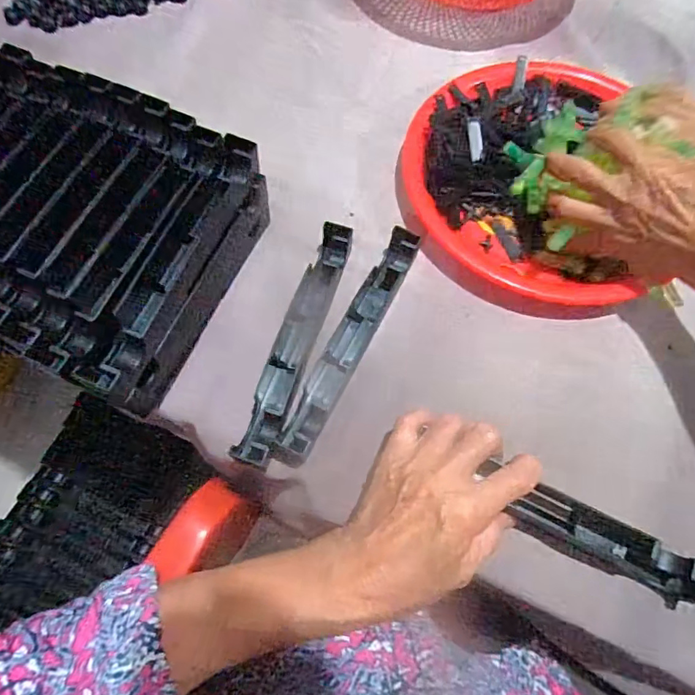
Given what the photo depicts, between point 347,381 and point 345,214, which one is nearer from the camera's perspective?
point 347,381

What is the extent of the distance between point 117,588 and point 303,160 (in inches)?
14.44

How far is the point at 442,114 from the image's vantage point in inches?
17.07

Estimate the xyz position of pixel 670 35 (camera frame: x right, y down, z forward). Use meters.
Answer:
(0.355, -0.342, 0.530)

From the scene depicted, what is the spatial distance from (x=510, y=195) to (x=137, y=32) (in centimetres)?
43.0

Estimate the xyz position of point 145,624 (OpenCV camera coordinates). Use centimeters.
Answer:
(-11.0, 15.1, 26.4)

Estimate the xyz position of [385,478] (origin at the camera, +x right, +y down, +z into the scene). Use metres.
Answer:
(0.024, 0.081, 0.297)

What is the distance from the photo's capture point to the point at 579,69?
1.582 feet

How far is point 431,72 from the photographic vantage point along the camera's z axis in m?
0.50

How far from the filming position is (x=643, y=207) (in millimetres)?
330

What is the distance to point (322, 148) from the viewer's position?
454 millimetres

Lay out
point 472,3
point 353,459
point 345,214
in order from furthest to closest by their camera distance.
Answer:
point 472,3, point 345,214, point 353,459

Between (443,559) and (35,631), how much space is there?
0.23m

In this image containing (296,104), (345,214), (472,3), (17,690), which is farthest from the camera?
(472,3)

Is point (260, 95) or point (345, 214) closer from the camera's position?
point (345, 214)

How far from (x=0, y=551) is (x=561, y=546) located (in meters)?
0.63

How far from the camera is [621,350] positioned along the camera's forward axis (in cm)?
38.4

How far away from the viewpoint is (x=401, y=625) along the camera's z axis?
1.134 feet

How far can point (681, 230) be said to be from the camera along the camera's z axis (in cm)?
32.4

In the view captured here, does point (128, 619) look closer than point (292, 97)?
Yes

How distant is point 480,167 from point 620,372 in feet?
0.69

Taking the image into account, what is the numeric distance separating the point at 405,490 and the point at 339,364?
11.9 cm

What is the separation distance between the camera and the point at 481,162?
427 millimetres
